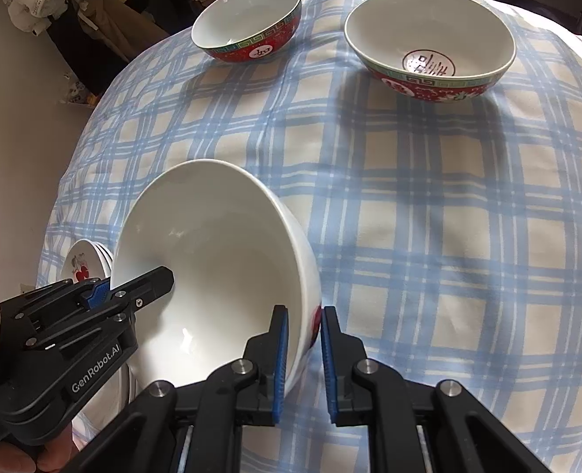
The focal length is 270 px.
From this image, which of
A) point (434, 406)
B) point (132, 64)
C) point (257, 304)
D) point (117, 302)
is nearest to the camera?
point (434, 406)

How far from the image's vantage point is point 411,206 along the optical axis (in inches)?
5.66

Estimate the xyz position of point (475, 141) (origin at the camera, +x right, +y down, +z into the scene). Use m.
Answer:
(0.115, -0.061, 0.135)

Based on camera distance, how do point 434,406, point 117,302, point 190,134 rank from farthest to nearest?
point 190,134
point 117,302
point 434,406

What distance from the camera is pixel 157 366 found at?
143 mm

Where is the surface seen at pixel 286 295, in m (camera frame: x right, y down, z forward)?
(-0.003, 0.032, 0.144)

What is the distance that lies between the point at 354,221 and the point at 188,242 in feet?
0.34

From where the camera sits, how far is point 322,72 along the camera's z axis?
18.1 centimetres

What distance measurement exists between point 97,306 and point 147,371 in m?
0.05

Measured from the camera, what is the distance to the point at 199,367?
15.2 cm

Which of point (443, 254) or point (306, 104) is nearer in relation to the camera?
point (443, 254)

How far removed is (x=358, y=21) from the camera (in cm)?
14.4

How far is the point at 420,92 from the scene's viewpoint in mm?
128

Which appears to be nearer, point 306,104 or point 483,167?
point 483,167

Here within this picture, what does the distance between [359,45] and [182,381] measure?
24.4 cm

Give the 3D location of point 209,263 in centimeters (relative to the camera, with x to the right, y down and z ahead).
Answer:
(-5.3, 1.7, 17.0)

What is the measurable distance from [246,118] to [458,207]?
0.17 metres

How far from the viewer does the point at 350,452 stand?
0.12 metres

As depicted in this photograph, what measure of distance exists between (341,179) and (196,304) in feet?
0.40

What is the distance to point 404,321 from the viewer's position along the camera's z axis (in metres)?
0.13

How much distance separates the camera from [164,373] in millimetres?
142

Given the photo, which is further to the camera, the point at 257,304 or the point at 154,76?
the point at 154,76

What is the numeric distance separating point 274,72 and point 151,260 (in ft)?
0.61
